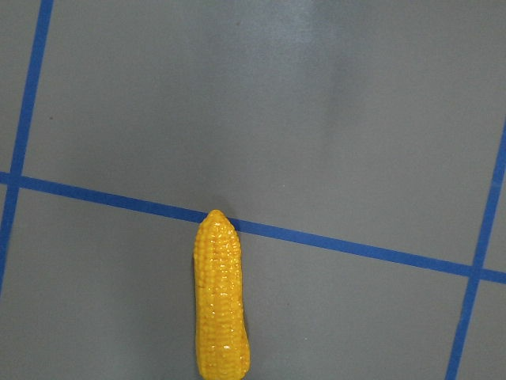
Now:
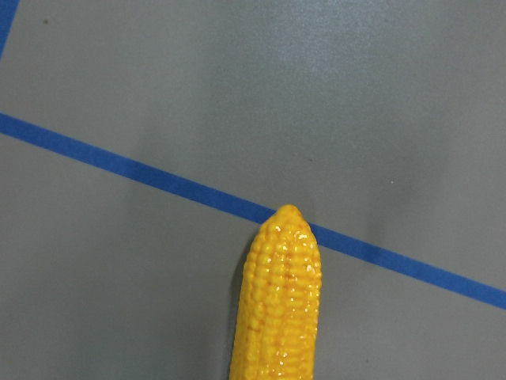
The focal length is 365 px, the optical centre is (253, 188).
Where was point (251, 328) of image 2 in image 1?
[199, 287]
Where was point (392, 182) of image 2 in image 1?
[284, 185]
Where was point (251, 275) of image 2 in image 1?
[196, 255]
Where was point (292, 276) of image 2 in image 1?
[218, 252]
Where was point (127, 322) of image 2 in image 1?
[129, 298]
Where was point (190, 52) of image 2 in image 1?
[143, 123]
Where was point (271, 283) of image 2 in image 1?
[206, 258]
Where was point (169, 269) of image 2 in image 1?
[150, 260]
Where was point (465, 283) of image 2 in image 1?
[343, 243]
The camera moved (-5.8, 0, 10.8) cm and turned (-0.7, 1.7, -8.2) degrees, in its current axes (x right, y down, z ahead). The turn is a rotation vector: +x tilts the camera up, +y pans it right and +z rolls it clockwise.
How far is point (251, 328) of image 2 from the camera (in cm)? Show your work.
Same point in image 1: (199, 287)
Lens distortion: small
Corrected for the turn = (199, 287) rotated by (0.7, -1.7, 8.2) degrees = (175, 273)
Parallax in x = 175 - 251 = -76 px
Pixels from centre = 175 - 253 = -78 px
Depth = (focal length · move right - pixels from centre · move ahead) / parallax = (365 · (-5.8) - (-78) · 10.8) / (-76) = (-2117 - (-842.4)) / (-76) = -1274.6 / (-76) = 16.8 cm
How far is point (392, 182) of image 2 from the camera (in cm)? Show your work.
Same point in image 1: (284, 185)
Lens distortion: small
Corrected for the turn = (284, 185) rotated by (0.7, -1.7, 8.2) degrees = (274, 184)
Parallax in x = 274 - 392 = -118 px
Pixels from centre = 274 - 253 = 21 px
Depth = (focal length · move right - pixels from centre · move ahead) / parallax = (365 · (-5.8) - 21 · 10.8) / (-118) = (-2117 - 226.8) / (-118) = -2343.8 / (-118) = 19.9 cm
